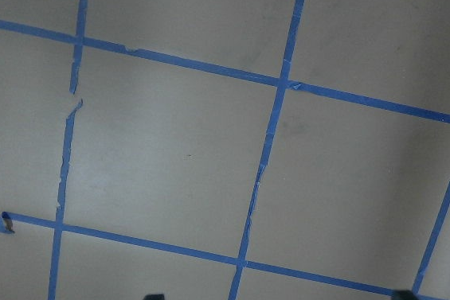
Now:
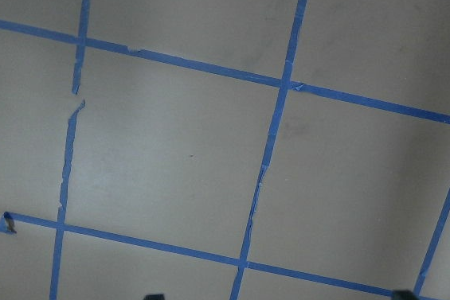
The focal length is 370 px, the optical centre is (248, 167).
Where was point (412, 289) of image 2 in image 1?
[411, 288]
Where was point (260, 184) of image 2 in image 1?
[258, 183]
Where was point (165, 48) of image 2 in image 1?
[163, 47]
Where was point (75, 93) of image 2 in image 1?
[72, 93]
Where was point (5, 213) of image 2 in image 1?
[4, 213]
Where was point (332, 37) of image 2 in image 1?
[330, 36]
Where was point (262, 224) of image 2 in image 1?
[260, 224]
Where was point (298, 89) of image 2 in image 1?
[296, 88]
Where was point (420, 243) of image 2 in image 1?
[418, 242]
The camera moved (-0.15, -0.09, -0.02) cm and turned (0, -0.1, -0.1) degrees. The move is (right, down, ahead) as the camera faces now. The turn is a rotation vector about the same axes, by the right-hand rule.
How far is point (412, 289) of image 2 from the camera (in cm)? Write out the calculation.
Match in image 1: (411, 288)
Lens distortion: small
Corrected for the turn = (411, 288) rotated by (0, 0.1, 0.1) degrees = (412, 288)
Disparity in y = 288 - 289 = -1 px, too small to triangulate
Depth: about 49.8 cm
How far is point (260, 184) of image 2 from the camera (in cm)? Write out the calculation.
Match in image 1: (258, 183)
Lens distortion: small
Corrected for the turn = (258, 183) rotated by (0, 0.1, 0.1) degrees = (259, 183)
Disparity in x = 259 - 260 = -1 px, too small to triangulate
Depth: about 47.0 cm
